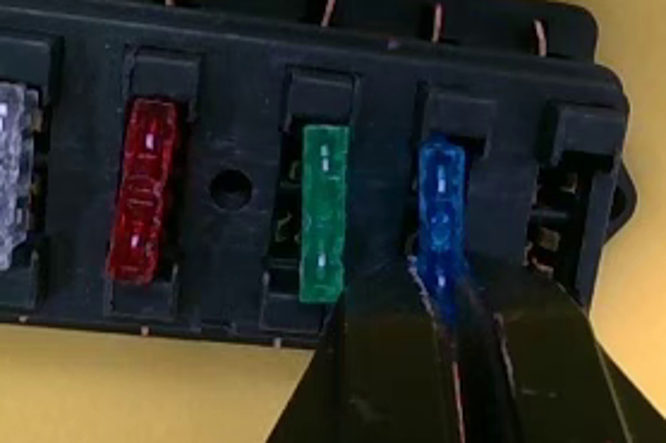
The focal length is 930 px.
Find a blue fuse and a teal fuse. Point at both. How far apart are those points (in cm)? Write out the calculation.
Blue fuse: at (442, 161), depth ≈ 10.3 cm
Teal fuse: at (324, 142), depth ≈ 10.0 cm
Gap across the image ≈ 1.3 cm
Depth gap = 10.3 - 10.0 = 0.3 cm
Total distance = √(gap across the image² + depth gap²) = √(1.3² + 0.3²) = 1.3 cm
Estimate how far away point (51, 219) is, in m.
0.104
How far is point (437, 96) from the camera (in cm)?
10.3
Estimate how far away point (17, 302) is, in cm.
10.3
